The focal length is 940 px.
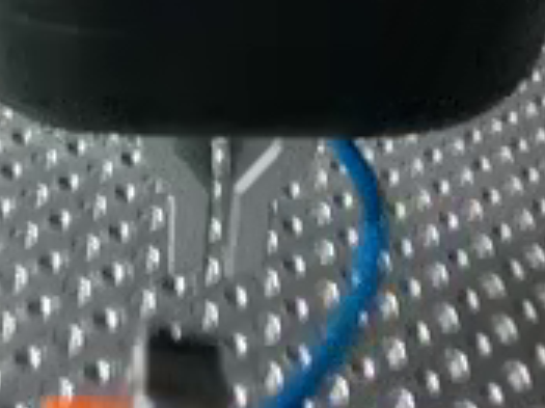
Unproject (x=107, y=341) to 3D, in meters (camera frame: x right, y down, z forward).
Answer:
(-0.048, 0.040, 0.274)

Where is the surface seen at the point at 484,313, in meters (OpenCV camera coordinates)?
(0.070, 0.036, 0.330)

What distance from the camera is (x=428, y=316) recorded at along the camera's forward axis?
320 mm

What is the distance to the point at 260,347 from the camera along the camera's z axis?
289 millimetres

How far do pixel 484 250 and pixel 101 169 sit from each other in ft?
0.471

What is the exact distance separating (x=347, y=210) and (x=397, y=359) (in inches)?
2.57

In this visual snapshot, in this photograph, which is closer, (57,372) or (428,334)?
(57,372)

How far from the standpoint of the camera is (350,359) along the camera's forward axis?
0.296 metres

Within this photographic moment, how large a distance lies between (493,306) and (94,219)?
138 millimetres

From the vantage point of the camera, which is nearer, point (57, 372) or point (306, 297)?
point (57, 372)

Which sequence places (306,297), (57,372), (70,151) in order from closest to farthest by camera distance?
(57,372), (306,297), (70,151)

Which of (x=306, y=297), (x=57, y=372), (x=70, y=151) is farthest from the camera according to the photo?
(x=70, y=151)

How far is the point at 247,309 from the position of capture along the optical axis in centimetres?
29.9

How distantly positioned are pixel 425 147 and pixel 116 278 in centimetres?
15.8

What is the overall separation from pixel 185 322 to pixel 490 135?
0.186 m

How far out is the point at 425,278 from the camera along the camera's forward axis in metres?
0.334

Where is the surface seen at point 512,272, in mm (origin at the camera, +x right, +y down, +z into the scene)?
(85, 25, 356)

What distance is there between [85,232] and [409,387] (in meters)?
0.112

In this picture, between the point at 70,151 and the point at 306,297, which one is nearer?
the point at 306,297

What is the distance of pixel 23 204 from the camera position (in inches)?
12.06

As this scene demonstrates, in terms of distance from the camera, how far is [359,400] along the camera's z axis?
285 mm

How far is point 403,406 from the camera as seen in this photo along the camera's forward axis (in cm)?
29.2

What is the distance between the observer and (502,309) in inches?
13.13
